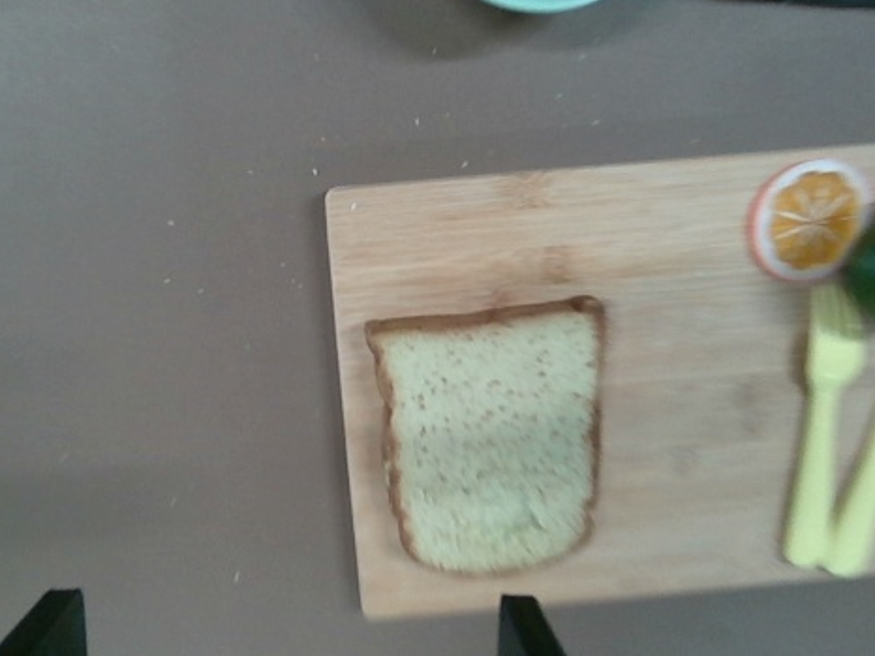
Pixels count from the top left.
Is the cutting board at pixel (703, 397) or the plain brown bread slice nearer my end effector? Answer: The plain brown bread slice
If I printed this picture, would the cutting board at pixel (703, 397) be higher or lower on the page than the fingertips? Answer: Higher
